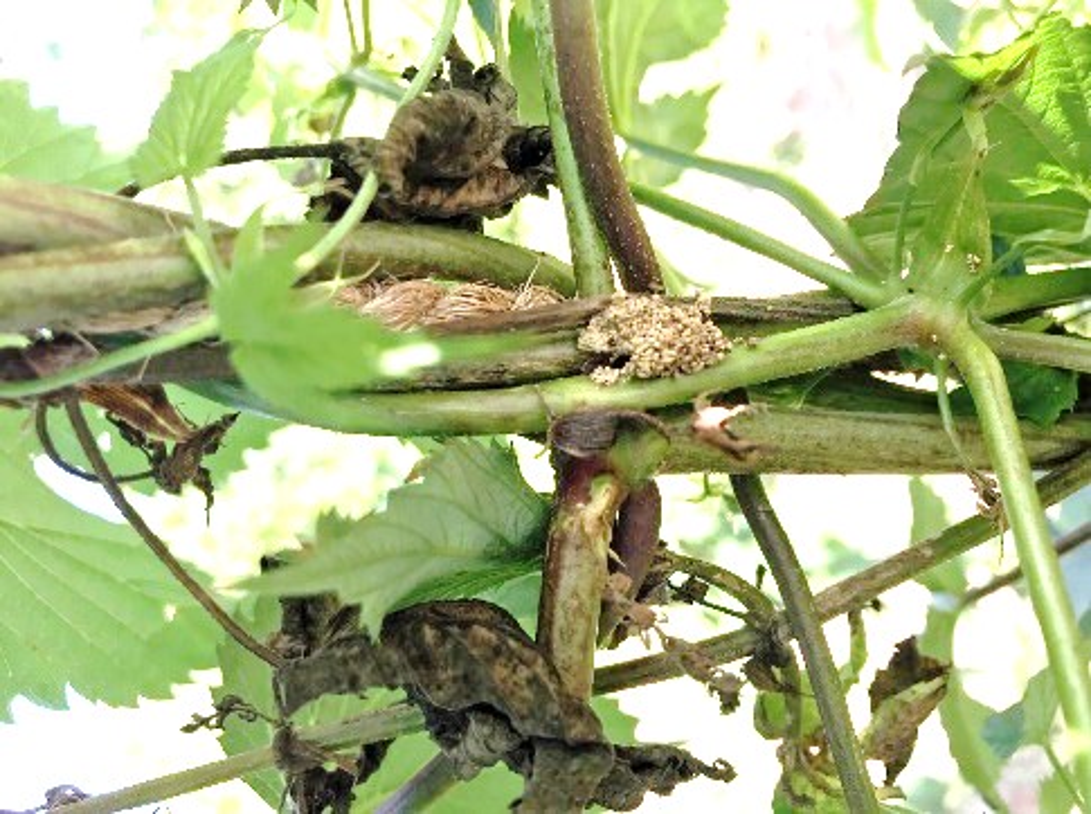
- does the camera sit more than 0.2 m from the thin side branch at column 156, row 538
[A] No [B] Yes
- B
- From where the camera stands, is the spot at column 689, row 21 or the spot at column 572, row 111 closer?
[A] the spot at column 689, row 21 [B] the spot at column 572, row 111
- B
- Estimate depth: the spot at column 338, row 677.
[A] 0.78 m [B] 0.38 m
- B
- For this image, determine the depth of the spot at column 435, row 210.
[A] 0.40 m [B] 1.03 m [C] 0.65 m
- A
